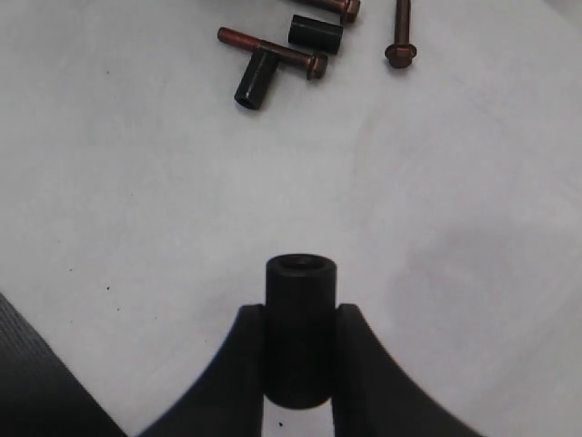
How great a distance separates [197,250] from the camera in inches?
10.88

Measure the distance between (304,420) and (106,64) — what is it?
9.86 inches

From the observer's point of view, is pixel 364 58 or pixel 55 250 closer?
pixel 55 250

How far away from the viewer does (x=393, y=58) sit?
290 mm

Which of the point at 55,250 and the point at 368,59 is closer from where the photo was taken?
the point at 55,250

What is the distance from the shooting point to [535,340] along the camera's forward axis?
0.281 m

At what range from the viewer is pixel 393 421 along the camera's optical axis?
69mm

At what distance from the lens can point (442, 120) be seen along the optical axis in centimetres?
29.6

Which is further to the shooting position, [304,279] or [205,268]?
[205,268]

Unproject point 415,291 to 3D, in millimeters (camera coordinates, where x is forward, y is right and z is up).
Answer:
(281, 73, -57)

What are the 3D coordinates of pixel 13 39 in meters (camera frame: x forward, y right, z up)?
(0.286, -0.180, 0.101)

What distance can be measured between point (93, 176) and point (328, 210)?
5.80 inches

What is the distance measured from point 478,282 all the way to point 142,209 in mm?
214

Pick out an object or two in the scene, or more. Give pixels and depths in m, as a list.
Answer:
- black sleeve (300,291): 0.104 m
- loose bolt (272,50): 0.285 m

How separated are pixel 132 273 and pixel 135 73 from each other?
4.96 inches

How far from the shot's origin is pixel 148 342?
0.268 m

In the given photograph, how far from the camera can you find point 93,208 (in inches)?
10.86

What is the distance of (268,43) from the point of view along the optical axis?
28.7 cm
